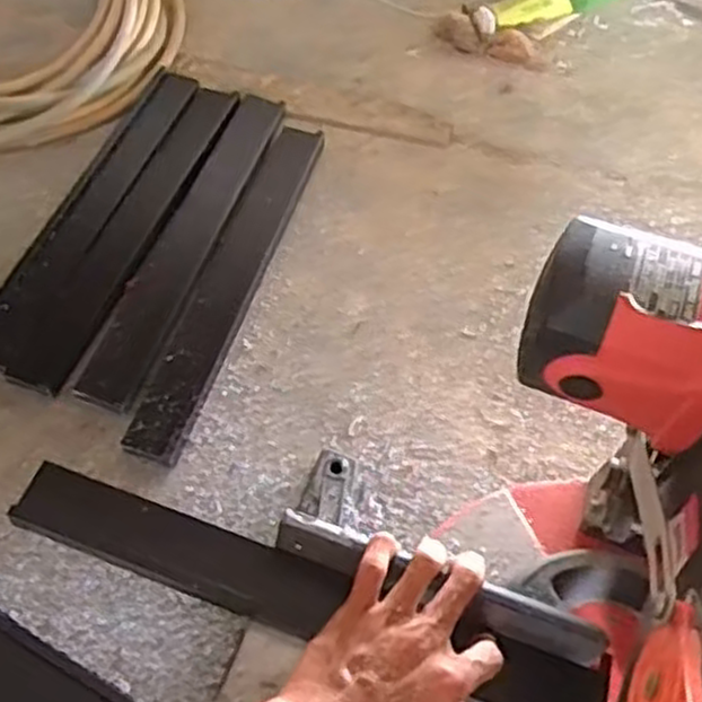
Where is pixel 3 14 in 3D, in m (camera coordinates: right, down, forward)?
(-0.371, -0.360, 0.886)

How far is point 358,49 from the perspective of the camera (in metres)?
0.94

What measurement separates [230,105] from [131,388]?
33.7cm

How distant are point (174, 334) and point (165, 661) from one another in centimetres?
26.3

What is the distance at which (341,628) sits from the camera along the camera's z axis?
0.48 m

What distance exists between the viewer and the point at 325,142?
854 mm

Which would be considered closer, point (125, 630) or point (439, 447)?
point (125, 630)

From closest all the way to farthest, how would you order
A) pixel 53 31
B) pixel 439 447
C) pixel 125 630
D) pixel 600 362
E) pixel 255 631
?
pixel 600 362 < pixel 255 631 < pixel 125 630 < pixel 439 447 < pixel 53 31

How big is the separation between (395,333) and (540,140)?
29.0cm

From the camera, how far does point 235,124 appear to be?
33.43 inches

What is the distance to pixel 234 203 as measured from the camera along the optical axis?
79.9 cm

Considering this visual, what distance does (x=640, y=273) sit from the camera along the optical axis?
0.46 metres

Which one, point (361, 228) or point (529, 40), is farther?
point (529, 40)

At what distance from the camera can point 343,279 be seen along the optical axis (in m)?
0.78

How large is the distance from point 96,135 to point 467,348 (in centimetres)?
41.9

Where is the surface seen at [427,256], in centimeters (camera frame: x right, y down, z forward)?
(7.1, -8.9, 80.6)

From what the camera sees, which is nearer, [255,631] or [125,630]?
[255,631]

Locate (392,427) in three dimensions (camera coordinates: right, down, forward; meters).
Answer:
(0.033, 0.062, 0.706)

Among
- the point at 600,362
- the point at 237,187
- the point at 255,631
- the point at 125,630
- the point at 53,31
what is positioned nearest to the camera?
the point at 600,362

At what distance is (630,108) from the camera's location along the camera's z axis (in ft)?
3.06

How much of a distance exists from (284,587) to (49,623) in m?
0.18

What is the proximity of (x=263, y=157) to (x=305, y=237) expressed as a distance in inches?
4.02

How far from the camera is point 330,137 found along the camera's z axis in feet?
2.82
